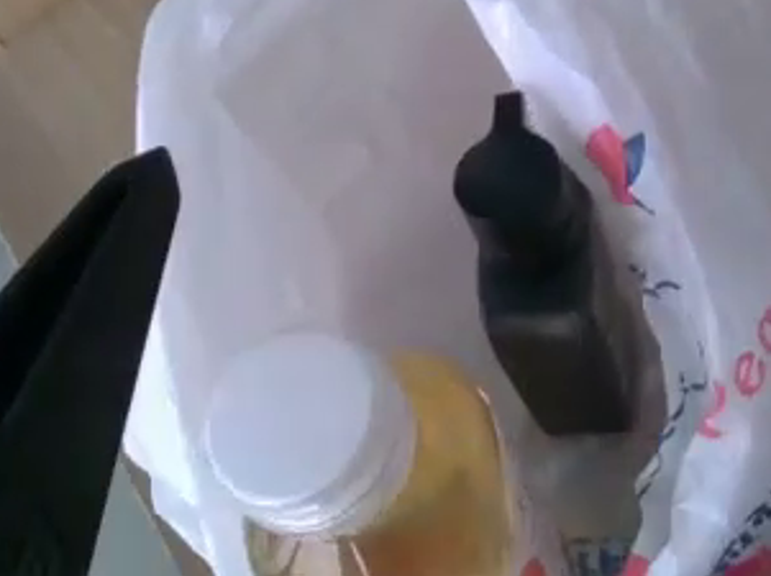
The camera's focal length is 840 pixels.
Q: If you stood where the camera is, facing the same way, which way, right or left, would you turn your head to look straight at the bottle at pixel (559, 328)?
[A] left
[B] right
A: B
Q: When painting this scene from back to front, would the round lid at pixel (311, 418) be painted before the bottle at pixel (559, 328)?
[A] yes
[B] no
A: B
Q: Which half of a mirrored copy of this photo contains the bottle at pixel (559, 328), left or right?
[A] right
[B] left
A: B
